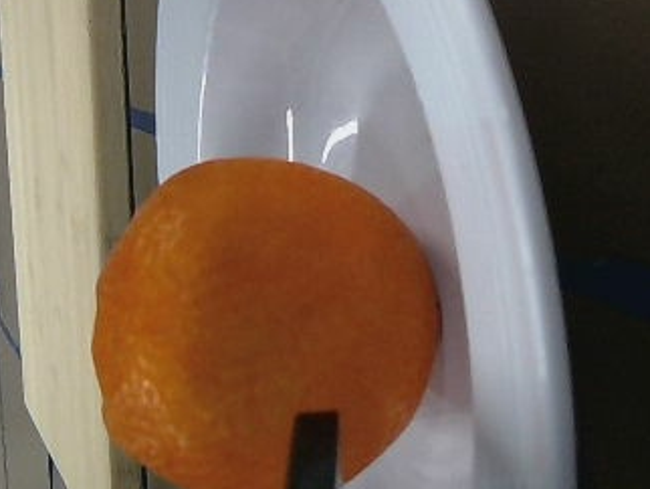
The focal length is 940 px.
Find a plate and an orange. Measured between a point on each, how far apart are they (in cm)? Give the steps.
Plate: pixel (332, 41), depth ~ 22.5 cm
Orange: pixel (267, 294), depth ~ 16.0 cm
Offset in the image plane ~ 5.0 cm
Depth offset = 22.5 - 16.0 = 6.5 cm
Distance = sqrt(offset in the image plane**2 + depth offset**2) = sqrt(5.0**2 + 6.5**2) = 8.2 cm
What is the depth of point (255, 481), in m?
0.158
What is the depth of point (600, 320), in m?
0.173
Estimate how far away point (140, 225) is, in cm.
17.4
